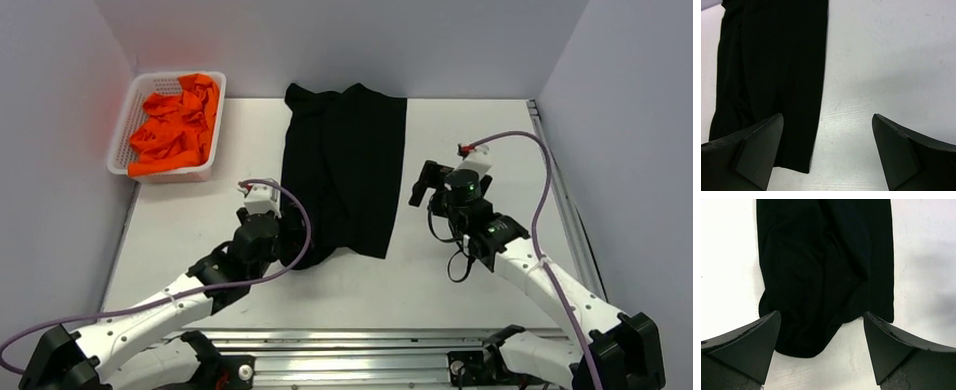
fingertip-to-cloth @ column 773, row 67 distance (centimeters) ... 27.8
